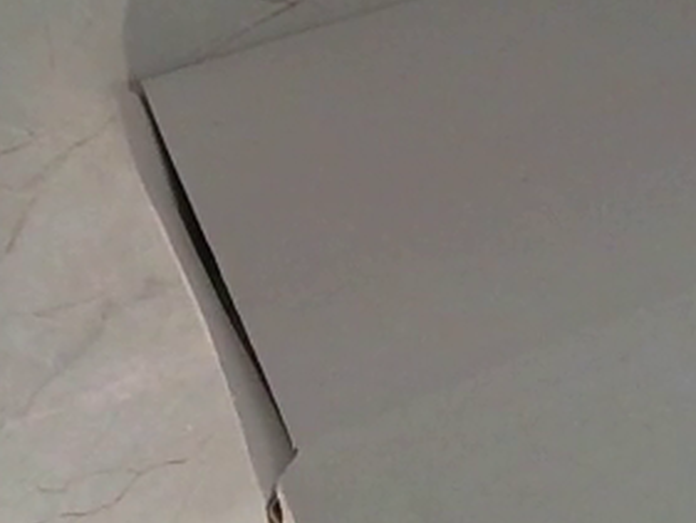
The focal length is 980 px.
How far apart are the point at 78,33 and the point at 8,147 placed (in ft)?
0.092

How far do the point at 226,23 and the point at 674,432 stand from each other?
0.140 metres

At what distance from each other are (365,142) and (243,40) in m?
0.059

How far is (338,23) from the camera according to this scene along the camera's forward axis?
0.213 meters

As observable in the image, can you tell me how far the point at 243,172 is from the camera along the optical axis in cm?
16.1

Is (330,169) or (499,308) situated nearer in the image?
(499,308)

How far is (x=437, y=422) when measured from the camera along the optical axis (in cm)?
10.2

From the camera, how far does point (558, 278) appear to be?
0.121 meters

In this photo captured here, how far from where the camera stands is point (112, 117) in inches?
8.18

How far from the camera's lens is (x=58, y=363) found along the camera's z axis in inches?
8.86

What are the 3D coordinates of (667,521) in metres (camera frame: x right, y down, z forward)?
(0.030, 0.025, 0.091)

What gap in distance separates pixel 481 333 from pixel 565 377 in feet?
0.039

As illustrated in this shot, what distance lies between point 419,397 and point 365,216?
0.136ft

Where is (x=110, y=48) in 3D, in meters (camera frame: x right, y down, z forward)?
(-0.049, -0.044, 0.202)

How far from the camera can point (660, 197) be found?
0.437ft

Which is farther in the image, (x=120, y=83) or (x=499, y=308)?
(x=120, y=83)

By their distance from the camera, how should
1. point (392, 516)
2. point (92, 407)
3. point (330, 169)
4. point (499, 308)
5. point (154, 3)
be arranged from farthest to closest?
point (92, 407), point (154, 3), point (330, 169), point (499, 308), point (392, 516)

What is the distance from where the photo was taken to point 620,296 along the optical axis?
117mm

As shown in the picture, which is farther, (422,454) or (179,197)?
(179,197)

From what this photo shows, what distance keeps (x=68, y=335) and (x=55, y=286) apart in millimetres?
13

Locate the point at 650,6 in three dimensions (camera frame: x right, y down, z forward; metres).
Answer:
(0.059, -0.049, 0.191)

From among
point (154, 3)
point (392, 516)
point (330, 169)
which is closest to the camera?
point (392, 516)

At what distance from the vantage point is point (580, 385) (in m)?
0.105
